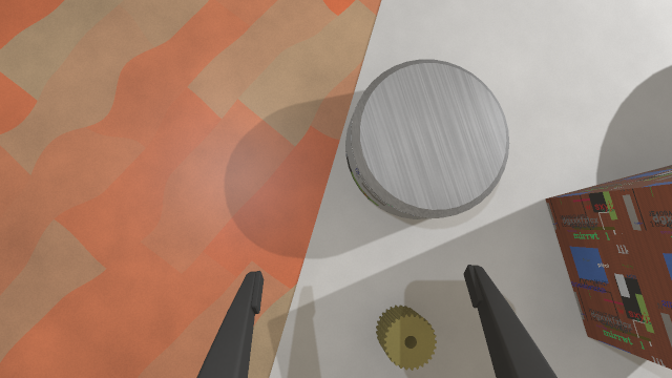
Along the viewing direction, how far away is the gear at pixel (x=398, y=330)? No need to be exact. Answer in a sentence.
From the lens, the gear at pixel (x=398, y=330) is about 183 millimetres away.

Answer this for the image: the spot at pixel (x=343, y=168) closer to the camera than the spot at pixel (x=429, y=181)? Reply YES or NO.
NO

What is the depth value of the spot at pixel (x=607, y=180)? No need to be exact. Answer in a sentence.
The estimated depth of the spot at pixel (x=607, y=180) from the camera is 225 millimetres.

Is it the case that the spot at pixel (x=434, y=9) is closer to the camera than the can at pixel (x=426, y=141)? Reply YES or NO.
NO

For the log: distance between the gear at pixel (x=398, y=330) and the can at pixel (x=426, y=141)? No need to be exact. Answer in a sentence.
The real-world distance between the gear at pixel (x=398, y=330) and the can at pixel (x=426, y=141) is approximately 98 millimetres.

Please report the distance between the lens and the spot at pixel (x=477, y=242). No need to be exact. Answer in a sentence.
The spot at pixel (x=477, y=242) is at a depth of 214 millimetres.

